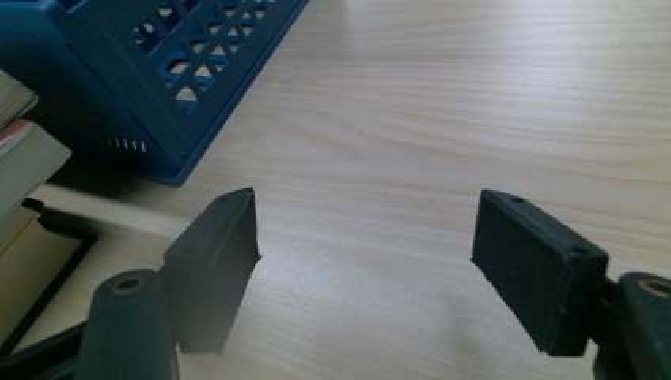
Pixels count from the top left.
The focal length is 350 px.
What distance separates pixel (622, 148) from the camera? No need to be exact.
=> Pixel (622, 148) has a depth from the camera of 16 cm.
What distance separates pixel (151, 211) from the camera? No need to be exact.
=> Pixel (151, 211) has a depth from the camera of 18 cm.
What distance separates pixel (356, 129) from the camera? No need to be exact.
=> Pixel (356, 129) has a depth from the camera of 19 cm.
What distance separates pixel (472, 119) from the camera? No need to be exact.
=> Pixel (472, 119) has a depth from the camera of 18 cm.
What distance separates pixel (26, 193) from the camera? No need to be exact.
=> Pixel (26, 193) has a depth from the camera of 13 cm.
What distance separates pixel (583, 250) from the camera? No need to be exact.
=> Pixel (583, 250) has a depth from the camera of 7 cm.
